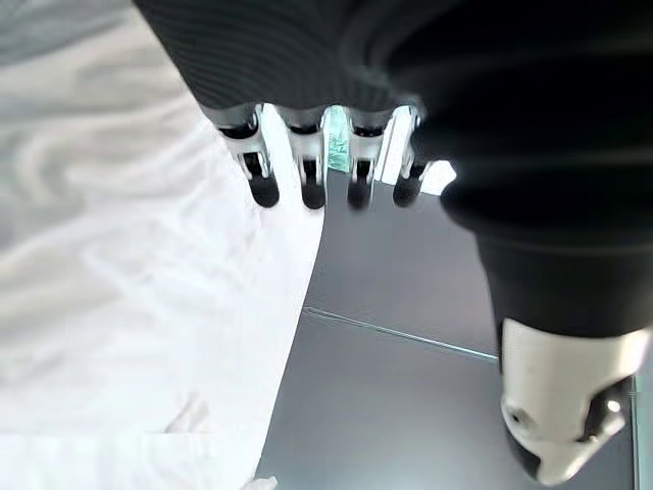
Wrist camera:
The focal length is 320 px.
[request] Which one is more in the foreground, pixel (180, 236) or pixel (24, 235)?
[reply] pixel (24, 235)
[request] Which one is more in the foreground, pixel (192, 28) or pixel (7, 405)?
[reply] pixel (192, 28)
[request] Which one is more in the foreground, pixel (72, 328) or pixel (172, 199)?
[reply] pixel (72, 328)
